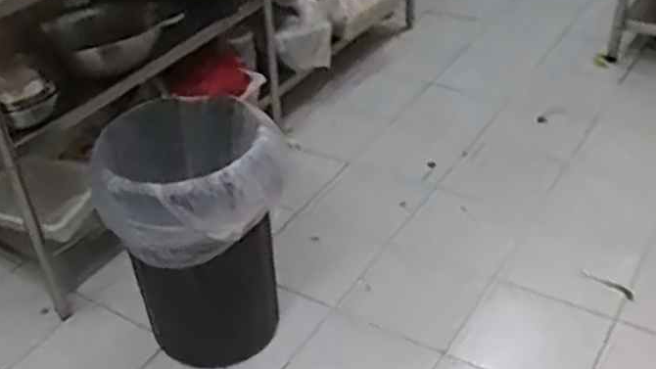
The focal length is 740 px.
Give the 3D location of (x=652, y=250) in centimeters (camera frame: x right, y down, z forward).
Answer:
(88.2, 18.2, 212.4)

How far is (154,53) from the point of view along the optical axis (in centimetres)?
204.2

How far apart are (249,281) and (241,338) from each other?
0.657 feet

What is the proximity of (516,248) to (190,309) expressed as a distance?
3.188 feet

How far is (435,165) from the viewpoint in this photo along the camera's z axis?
2.659 metres

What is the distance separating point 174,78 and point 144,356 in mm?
856

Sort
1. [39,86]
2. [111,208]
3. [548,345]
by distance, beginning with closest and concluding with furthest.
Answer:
[111,208]
[39,86]
[548,345]

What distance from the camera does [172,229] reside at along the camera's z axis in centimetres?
156.1

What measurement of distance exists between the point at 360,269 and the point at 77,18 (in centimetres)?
108.6

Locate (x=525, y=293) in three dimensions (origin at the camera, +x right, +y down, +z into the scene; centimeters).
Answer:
(53.1, 29.7, 206.5)

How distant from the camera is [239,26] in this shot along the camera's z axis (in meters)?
2.651

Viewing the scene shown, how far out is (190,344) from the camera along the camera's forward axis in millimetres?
1862

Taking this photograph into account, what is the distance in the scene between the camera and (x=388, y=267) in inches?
85.02

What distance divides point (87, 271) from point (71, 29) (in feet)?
2.415

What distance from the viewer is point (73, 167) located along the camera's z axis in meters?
1.990

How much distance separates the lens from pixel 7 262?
90.60 inches

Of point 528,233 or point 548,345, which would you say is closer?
point 548,345

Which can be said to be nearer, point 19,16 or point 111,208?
point 111,208

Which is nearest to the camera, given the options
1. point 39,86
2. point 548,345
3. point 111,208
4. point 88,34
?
point 111,208

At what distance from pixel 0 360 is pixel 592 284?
169.1 centimetres

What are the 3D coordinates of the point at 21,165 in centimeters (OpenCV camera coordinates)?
(-82.9, -5.1, 192.2)

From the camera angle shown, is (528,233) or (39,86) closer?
(39,86)

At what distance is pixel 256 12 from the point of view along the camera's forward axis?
2.676 meters
